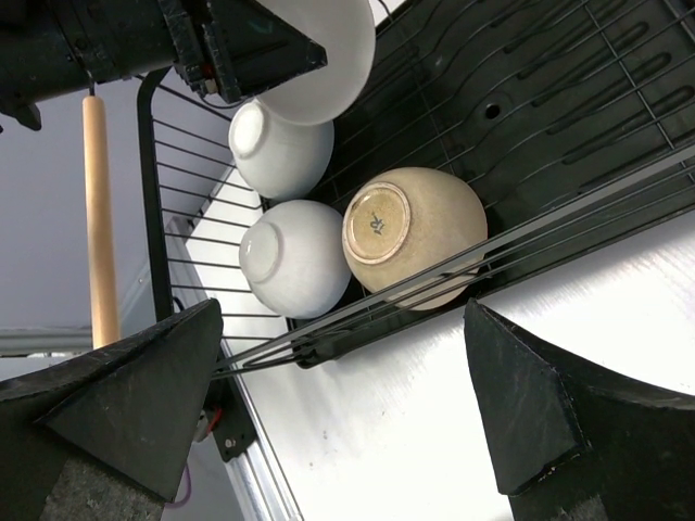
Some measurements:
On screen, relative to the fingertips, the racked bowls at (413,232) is higher.
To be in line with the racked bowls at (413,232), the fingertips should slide 43 millimeters to the right.
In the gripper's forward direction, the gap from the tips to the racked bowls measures 119 millimeters.
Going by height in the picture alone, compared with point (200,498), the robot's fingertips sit higher.
